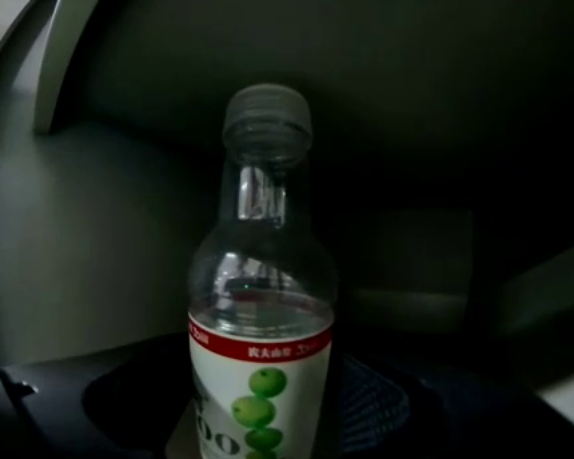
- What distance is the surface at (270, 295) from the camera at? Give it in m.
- 0.064 metres
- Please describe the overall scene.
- The photograph shows a dimly lit space with dark grey surfaces, in which a transparent bottle stands upright near the centre. Its label is mostly white and depicts round green fruit. Dark parts, apparently belonging to the gripper, are visible along the lower edge.
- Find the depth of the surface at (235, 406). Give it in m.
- 0.055 metres
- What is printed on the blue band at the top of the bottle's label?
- The band at the top of the label is red rather than blue, and it bears white lettering that includes Chinese characters.
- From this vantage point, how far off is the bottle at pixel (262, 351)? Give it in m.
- 0.057 metres
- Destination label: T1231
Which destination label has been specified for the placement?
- The specified destination label is T1231.
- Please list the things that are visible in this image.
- A capped clear bottle with a printed label is visible, along with dark gripper parts at the bottom edge and plain grey surfaces behind.
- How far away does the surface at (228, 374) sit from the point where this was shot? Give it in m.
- 0.056 metres
